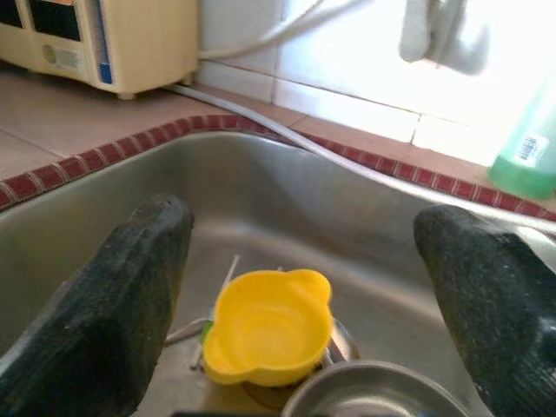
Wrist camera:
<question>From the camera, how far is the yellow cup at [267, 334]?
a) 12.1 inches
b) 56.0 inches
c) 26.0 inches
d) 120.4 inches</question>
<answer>a</answer>
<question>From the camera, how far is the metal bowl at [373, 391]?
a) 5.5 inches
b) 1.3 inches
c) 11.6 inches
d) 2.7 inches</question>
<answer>c</answer>
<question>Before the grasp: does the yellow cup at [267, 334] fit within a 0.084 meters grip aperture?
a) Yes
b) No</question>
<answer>b</answer>
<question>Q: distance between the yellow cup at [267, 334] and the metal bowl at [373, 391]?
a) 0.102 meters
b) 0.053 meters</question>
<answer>a</answer>
